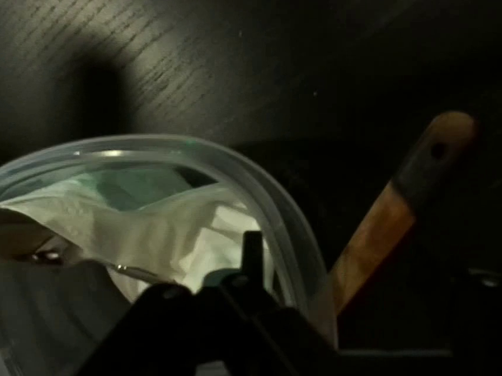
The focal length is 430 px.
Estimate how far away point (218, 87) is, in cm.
23.6
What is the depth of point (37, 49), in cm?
25.6
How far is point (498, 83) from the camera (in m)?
0.203
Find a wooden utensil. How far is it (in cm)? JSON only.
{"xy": [449, 134], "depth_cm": 20.6}
